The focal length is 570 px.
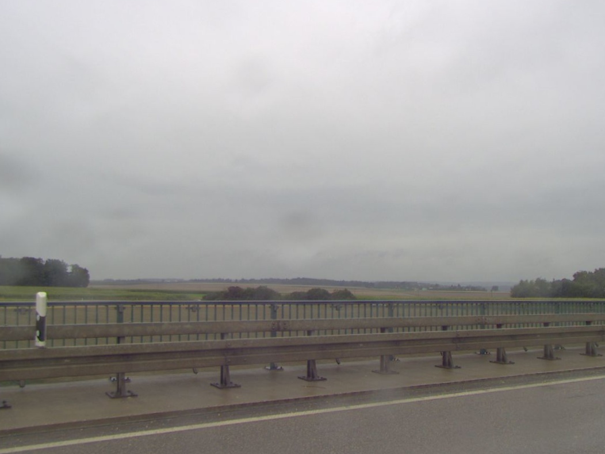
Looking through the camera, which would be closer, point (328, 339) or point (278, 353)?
point (278, 353)

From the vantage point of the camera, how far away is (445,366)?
8558 millimetres

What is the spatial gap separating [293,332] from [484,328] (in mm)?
3251

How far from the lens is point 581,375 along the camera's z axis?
8.62 m

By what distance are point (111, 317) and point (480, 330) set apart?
19.6ft

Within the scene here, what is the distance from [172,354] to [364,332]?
9.27 ft

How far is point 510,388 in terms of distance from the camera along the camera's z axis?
7.43 meters

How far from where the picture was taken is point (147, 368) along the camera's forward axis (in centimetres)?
747

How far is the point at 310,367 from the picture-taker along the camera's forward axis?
7.86m

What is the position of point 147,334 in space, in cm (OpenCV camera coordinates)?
(-208, 137, 743)

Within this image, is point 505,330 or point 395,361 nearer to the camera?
point 395,361

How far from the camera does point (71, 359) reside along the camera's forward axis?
5887 mm

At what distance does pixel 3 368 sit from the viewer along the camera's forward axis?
553 centimetres

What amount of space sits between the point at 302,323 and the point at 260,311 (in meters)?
0.89

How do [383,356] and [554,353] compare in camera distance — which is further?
[554,353]

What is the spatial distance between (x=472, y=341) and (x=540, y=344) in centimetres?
237

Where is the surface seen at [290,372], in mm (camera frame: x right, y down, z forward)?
(-167, 1923, 7711)

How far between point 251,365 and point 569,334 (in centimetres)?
633

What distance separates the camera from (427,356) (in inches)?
378

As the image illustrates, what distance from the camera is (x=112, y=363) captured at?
241 inches

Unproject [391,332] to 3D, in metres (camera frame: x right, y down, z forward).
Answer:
(1.30, 1.50, 8.30)

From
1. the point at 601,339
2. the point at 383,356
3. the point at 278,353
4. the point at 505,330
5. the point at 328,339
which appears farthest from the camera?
the point at 601,339

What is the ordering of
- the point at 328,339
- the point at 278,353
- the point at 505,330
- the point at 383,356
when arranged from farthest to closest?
the point at 505,330
the point at 383,356
the point at 328,339
the point at 278,353
